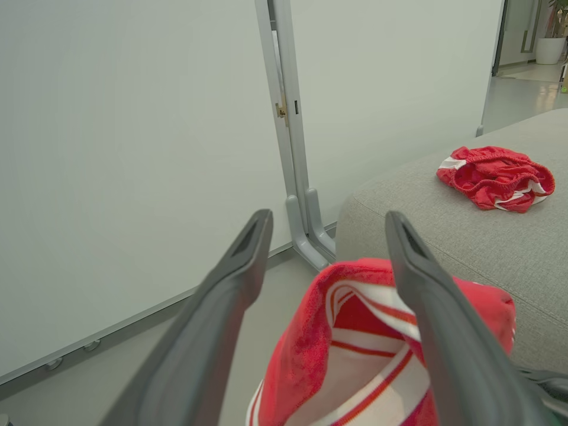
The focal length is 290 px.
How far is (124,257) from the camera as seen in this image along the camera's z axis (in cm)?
70.5

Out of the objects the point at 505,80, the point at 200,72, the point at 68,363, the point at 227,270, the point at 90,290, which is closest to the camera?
the point at 227,270

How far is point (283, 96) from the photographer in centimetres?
73.6

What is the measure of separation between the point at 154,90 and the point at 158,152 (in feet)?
0.419

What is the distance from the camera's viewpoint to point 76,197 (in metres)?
0.612

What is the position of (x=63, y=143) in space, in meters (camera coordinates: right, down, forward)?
(-0.404, -0.129, 0.567)

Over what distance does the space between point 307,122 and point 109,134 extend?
45.9 centimetres

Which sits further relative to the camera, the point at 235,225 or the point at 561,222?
the point at 235,225

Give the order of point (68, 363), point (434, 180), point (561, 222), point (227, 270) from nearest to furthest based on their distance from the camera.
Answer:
point (227, 270)
point (561, 222)
point (434, 180)
point (68, 363)

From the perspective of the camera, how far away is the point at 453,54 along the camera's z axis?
94.8 centimetres

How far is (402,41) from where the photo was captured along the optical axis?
0.824 metres

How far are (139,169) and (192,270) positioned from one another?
0.298 metres

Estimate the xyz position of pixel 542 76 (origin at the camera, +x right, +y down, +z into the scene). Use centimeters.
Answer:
(322.4, -172.3, 311.5)

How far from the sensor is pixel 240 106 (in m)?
0.693

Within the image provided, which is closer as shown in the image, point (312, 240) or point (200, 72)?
point (200, 72)

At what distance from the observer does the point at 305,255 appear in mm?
874

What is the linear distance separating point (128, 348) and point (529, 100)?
335.6cm

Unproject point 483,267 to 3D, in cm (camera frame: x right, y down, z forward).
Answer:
(28.6, 7.9, 38.4)

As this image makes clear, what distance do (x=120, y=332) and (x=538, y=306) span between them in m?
0.927

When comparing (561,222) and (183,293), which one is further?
(183,293)

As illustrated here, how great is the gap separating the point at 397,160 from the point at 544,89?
115.52 inches

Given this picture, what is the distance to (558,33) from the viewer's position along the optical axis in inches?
130.55

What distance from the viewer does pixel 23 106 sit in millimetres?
519
